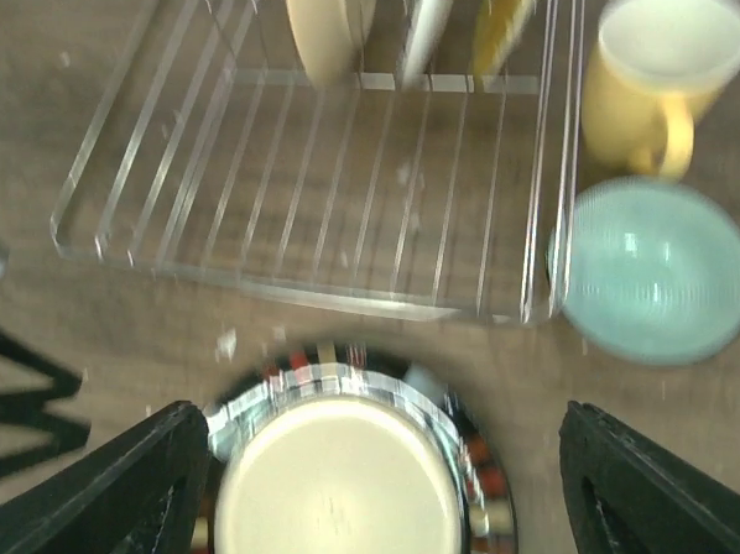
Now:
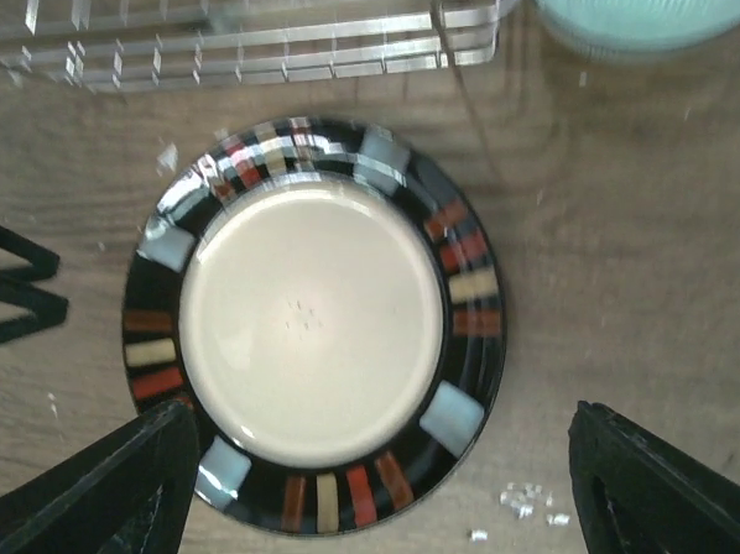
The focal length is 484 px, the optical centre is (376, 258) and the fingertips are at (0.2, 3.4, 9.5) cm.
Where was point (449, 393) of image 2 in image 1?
out of view
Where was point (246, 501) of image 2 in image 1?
out of view
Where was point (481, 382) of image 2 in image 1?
out of view
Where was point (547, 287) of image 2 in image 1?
[549, 524]
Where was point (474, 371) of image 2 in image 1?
out of view
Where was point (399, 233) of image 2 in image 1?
[426, 456]
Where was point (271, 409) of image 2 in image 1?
out of view
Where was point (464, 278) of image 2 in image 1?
[482, 510]
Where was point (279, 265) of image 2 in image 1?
[317, 467]
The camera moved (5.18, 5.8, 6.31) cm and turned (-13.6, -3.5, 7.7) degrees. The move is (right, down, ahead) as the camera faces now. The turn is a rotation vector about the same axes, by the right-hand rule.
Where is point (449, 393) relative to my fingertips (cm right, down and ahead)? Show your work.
In image 1: out of view, so can't triangulate
Depth ~ 24.0 cm
Right of the camera = (x - centre x) * depth / focal length = (449 - 376) * 24.0 / 484 = 3.6 cm
Down from the camera = (y - centre y) * depth / focal length = (393 - 258) * 24.0 / 484 = 6.7 cm
From the fingertips = (right, down, depth) - fingertips = (3.6, 6.7, 24.0) - (0.2, 3.4, 9.5) = (3.4, 3.3, 14.5) cm
Between the fingers? no
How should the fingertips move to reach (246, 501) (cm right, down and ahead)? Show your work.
In image 1: out of view, so can't triangulate
Depth ~ 25.9 cm
Right of the camera ~ -7.0 cm
Down from the camera ~ 13.2 cm
From the fingertips = (right, down, depth) - fingertips = (-7.0, 13.2, 25.9) - (0.2, 3.4, 9.5) = (-7.2, 9.8, 16.4) cm
Between the fingers? no
